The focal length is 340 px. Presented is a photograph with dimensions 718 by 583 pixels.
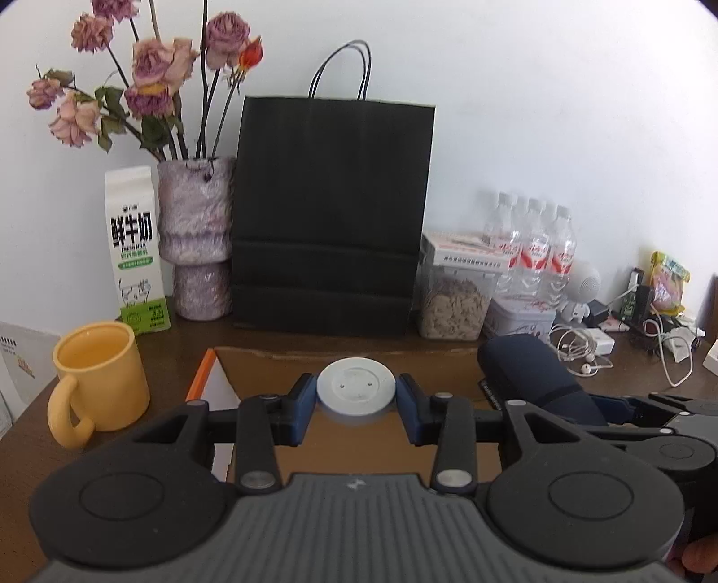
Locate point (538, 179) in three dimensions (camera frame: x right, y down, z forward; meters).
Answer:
(0.327, -0.218, 0.514)

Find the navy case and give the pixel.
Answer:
(529, 376)

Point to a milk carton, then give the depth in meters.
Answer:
[137, 251], 0.376 meters

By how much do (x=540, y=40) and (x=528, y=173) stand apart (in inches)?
10.89

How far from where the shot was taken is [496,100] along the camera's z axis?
1.511 feet

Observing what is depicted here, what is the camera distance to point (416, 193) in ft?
1.343

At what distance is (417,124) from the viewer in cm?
37.6

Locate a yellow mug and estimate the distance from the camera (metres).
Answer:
[96, 371], 0.222 metres

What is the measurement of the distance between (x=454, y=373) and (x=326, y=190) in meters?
0.272

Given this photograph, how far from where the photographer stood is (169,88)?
280mm

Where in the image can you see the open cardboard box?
[341, 356]

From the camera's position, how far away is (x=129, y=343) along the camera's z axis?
0.870 ft

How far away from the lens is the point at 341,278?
457mm

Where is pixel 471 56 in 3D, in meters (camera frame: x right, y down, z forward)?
(0.193, -0.408, 0.430)

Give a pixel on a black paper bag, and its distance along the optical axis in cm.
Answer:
(332,215), 42.7 cm

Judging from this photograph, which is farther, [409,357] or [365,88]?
[365,88]

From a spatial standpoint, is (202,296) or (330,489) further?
(202,296)

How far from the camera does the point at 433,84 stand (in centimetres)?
45.2

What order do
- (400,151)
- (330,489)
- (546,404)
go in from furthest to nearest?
(400,151), (546,404), (330,489)

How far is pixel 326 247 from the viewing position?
441 millimetres

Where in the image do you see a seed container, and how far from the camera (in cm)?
[453,304], 46.7 cm

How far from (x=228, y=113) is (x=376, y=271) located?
0.344m

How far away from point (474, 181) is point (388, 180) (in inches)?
7.77
